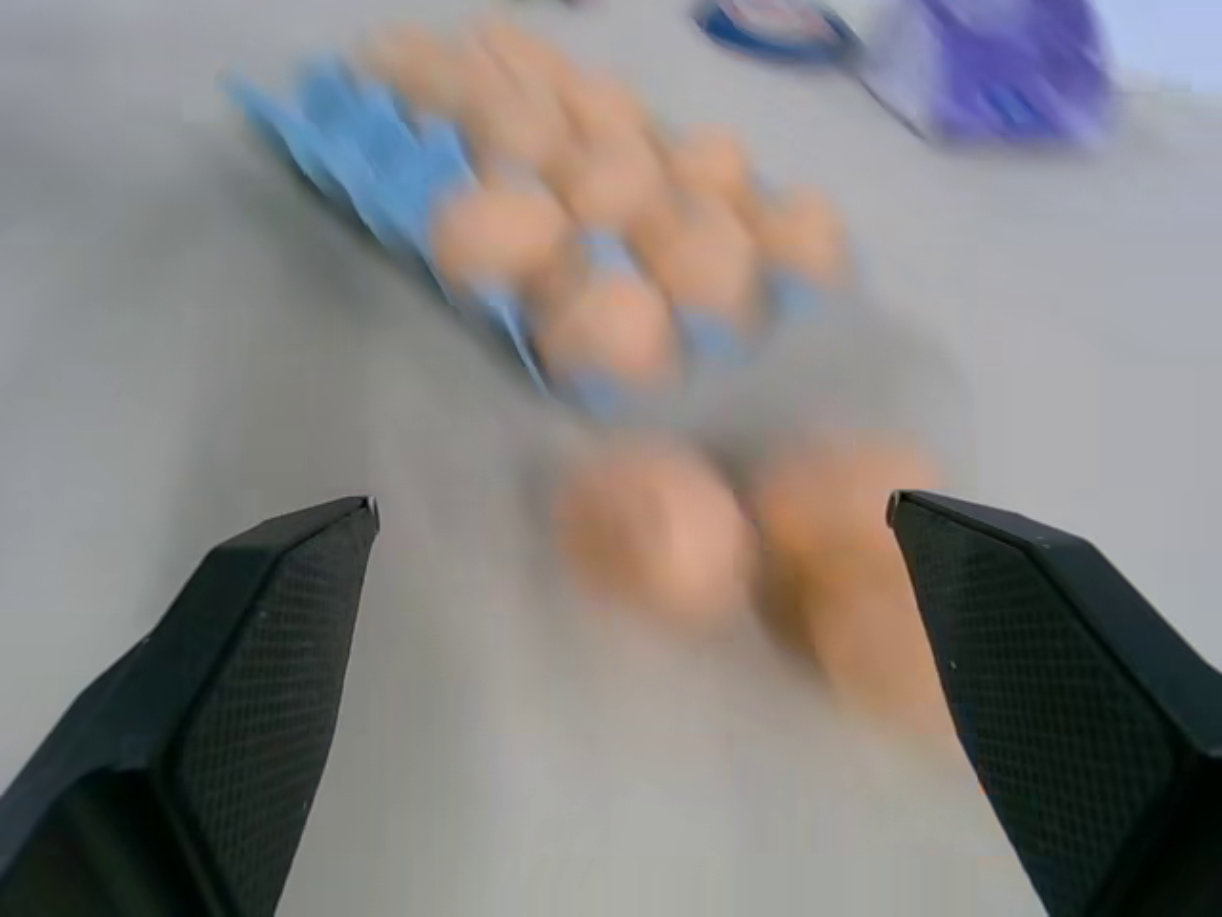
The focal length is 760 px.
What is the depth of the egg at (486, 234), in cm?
25.3
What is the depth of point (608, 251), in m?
0.251
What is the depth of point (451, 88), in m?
0.313
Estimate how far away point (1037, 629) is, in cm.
7.1
